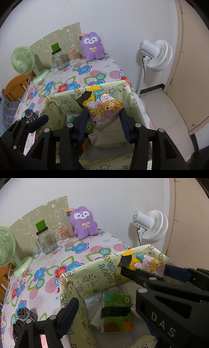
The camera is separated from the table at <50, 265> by 14 in.
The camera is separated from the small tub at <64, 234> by 19 in.
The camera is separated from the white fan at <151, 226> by 23 in.
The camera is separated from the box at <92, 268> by 6 in.
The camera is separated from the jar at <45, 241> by 16 in.
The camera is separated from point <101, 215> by 23 in.
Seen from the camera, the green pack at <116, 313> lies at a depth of 5 in.
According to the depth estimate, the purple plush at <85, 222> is 18 in from the camera.
